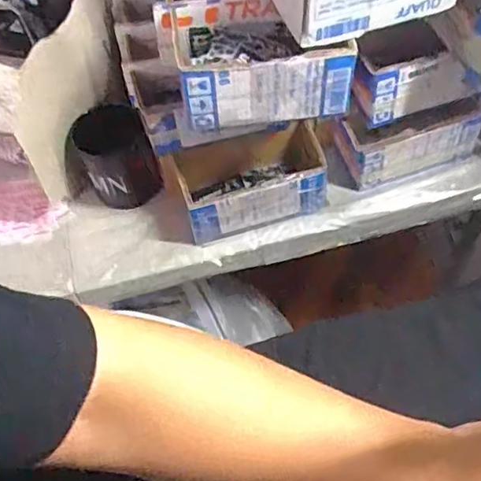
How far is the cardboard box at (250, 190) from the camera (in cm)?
67.2
